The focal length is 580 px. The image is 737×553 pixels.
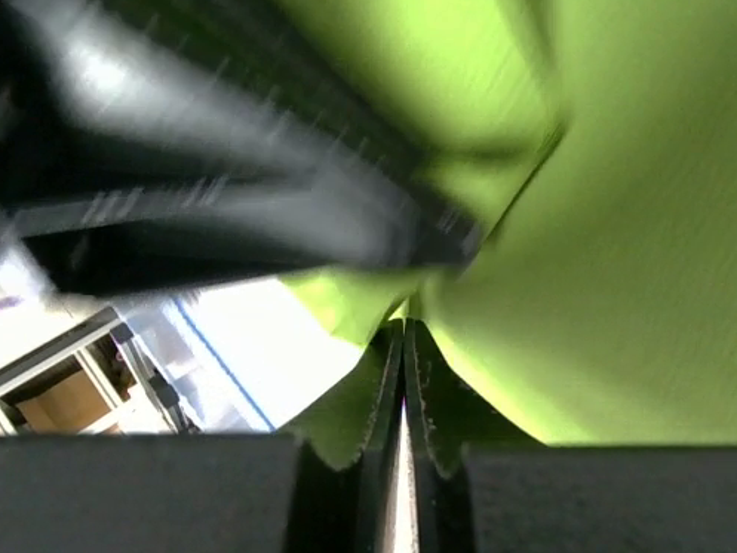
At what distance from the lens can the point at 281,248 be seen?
115mm

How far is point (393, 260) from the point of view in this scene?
0.373ft

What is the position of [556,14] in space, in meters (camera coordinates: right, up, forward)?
(0.028, 0.039, 0.083)

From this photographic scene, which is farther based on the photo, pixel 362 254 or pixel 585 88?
pixel 362 254

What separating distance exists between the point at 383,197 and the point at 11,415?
3.029 m

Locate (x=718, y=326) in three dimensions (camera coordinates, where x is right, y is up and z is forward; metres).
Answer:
(0.058, -0.008, 0.091)

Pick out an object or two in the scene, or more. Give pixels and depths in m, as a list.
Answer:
- paper napkin (673,200): 0.085 m

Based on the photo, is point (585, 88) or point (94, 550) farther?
point (585, 88)

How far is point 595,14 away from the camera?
79 mm

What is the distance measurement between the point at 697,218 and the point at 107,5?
86 millimetres

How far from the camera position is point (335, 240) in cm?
11.2

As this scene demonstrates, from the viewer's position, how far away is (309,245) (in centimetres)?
11.4

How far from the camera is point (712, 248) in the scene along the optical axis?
0.084m

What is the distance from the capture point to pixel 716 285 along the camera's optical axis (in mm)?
87

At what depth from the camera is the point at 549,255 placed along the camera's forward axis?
11.2cm

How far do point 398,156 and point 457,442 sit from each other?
0.048 m

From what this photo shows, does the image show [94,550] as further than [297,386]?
No

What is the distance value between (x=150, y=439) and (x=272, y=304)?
0.829 feet
